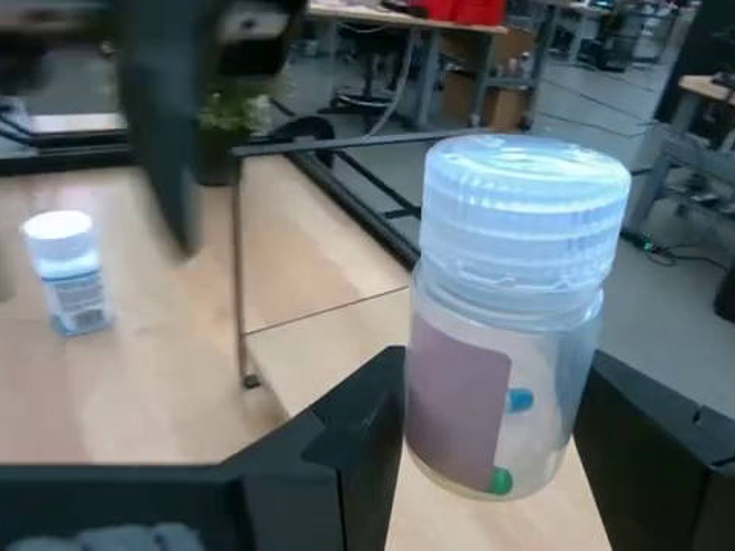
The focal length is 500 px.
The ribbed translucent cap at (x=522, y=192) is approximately 3.0 centimetres in width.
